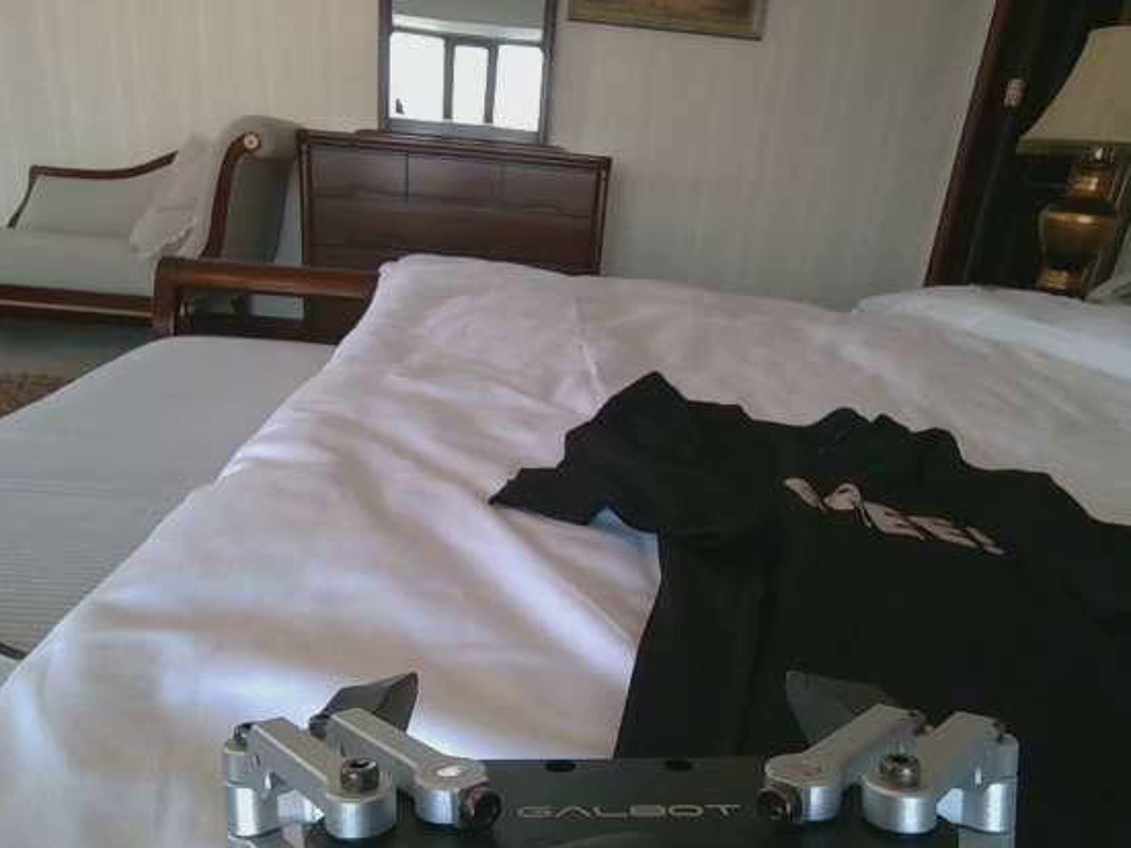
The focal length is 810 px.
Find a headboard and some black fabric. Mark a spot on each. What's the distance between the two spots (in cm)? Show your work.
Headboard: at (384, 196), depth ≈ 297.0 cm
Black fabric: at (836, 545), depth ≈ 49.5 cm
Offset in the image plane ≈ 141.8 cm
Depth offset = 297.0 − 49.5 = 247.5 cm
Distance = √(offset in the image plane² + depth offset²) = √(141.8² + 247.5²) = 285.2 cm
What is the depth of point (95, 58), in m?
3.132
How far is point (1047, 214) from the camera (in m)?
2.401
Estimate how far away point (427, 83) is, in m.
3.224
